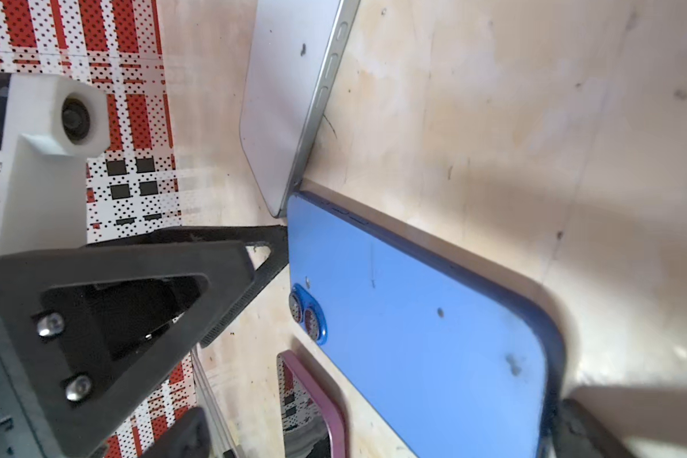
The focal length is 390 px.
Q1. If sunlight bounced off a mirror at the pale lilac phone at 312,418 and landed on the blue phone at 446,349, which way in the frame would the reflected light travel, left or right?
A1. Right.

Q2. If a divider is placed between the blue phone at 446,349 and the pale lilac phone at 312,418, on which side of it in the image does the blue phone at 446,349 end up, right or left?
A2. Right.

